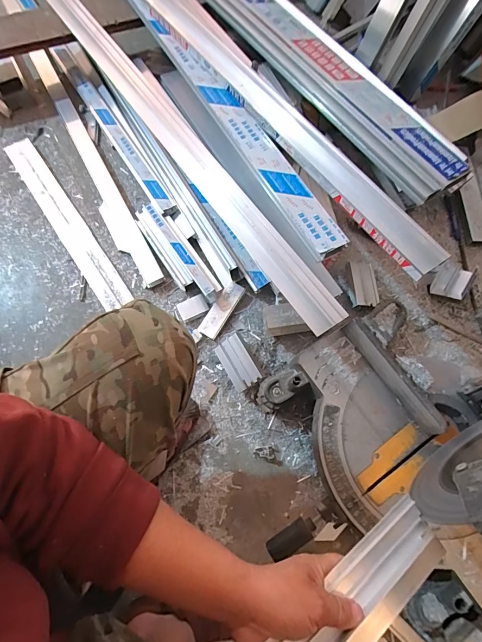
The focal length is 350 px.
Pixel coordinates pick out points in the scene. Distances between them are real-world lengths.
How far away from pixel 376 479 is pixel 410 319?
38.0cm

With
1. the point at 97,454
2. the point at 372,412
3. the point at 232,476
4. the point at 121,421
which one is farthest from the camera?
the point at 232,476

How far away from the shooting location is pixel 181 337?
0.37 meters

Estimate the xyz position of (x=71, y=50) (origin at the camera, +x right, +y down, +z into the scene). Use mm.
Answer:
(-475, -760, 984)

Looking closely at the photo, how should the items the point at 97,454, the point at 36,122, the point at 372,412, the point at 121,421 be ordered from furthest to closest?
the point at 36,122
the point at 372,412
the point at 121,421
the point at 97,454

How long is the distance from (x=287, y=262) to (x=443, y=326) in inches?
16.80

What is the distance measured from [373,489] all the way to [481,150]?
908mm

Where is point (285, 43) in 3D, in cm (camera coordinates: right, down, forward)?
(9.8, -61.1, 77.2)

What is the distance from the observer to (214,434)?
72.6 cm

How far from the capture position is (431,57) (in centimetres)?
87.0

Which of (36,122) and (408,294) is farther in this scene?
(36,122)

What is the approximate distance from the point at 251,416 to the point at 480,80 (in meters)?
1.08

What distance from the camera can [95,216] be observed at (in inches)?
34.74

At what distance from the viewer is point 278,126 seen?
74.9cm

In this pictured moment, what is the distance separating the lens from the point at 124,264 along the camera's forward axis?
0.85 metres

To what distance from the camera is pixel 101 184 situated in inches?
49.85

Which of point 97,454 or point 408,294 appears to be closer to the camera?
point 97,454

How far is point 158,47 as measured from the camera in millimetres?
1004

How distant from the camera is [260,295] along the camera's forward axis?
0.82m

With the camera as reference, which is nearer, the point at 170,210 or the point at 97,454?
the point at 97,454

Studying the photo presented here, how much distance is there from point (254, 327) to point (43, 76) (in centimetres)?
102.7

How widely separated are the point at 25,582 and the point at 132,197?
845mm

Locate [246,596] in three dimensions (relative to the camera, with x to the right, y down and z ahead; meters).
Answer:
(0.004, 0.234, 0.299)
